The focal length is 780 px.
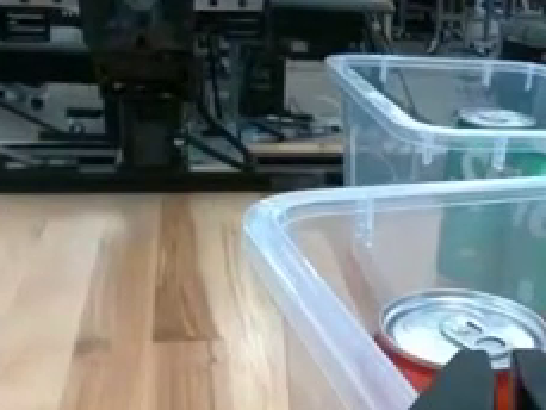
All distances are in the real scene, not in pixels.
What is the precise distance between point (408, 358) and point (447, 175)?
18.4 cm

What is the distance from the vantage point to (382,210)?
28.1 centimetres

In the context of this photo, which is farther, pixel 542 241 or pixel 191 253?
pixel 191 253

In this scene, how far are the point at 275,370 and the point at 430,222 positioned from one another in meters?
0.19

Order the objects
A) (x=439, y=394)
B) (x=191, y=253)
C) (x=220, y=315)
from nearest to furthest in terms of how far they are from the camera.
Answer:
(x=439, y=394) < (x=220, y=315) < (x=191, y=253)

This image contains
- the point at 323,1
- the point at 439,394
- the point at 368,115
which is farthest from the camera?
the point at 323,1

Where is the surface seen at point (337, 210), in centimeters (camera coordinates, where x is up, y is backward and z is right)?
(-0.2, -27.6, 2.4)

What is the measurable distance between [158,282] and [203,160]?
0.802 ft

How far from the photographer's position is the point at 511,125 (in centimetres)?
50.7

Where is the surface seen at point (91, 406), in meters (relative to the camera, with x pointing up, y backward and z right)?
(-0.105, -0.418, -0.092)

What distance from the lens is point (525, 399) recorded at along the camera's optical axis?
8.4cm

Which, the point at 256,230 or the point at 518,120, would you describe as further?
the point at 518,120

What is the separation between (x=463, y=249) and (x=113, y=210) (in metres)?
0.46

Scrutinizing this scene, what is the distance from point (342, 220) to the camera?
0.28 metres

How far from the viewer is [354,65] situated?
0.60 metres

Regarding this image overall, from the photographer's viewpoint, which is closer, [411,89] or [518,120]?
[518,120]

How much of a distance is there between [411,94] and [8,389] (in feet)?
1.20

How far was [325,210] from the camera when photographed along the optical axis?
274mm

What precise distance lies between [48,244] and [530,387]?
58.2cm

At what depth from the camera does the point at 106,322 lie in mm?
506

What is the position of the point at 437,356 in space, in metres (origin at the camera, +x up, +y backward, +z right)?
(-0.044, -0.217, 0.048)

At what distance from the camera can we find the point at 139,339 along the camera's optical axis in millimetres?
485

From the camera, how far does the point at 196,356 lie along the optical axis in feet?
1.53
